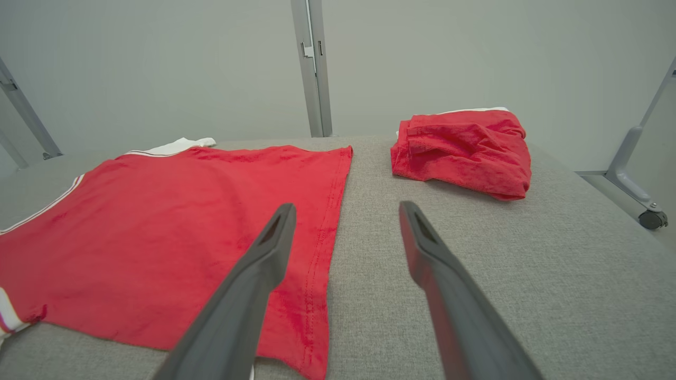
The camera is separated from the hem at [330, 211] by 283 mm.
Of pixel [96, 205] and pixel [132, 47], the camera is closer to pixel [96, 205].
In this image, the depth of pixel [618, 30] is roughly 611 mm.
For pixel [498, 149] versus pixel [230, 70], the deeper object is pixel [230, 70].
